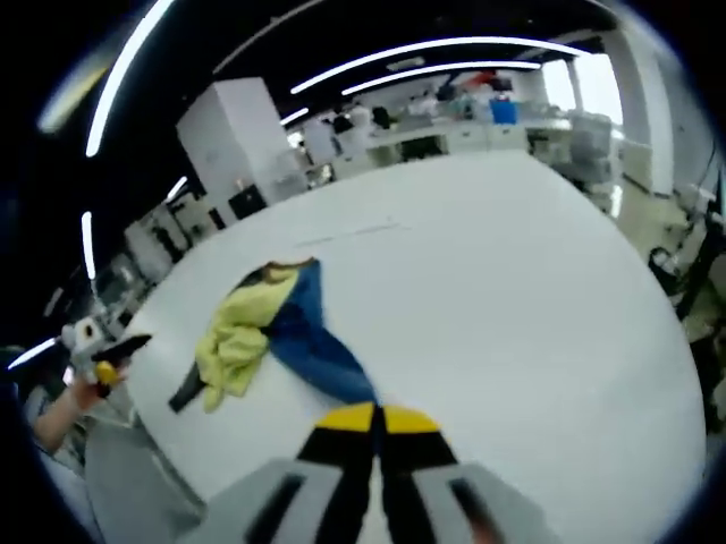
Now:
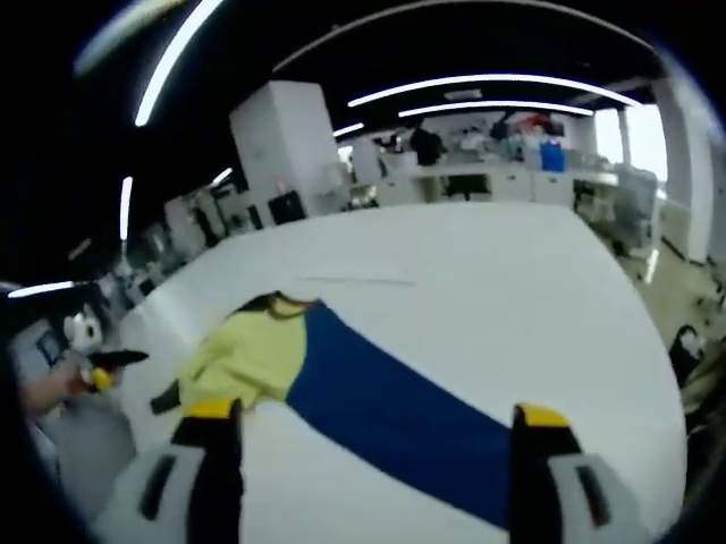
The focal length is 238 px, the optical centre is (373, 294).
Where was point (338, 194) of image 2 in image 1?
[296, 178]
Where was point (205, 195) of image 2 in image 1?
[162, 212]
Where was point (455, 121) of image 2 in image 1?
[400, 91]
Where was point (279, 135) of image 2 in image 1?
[229, 133]
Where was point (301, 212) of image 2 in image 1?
[262, 203]
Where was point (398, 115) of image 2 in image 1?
[342, 93]
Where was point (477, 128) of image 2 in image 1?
[423, 94]
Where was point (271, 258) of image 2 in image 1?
[252, 243]
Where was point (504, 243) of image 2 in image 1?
[468, 183]
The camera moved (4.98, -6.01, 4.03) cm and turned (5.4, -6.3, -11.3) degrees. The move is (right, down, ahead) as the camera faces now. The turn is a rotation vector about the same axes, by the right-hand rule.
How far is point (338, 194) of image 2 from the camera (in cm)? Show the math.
Match in image 1: (296, 178)
Lens distortion: too large to triangulate
Depth ≈ 299.5 cm
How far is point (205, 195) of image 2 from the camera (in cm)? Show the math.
Match in image 1: (162, 212)
Lens distortion: too large to triangulate
Depth ≈ 453.5 cm
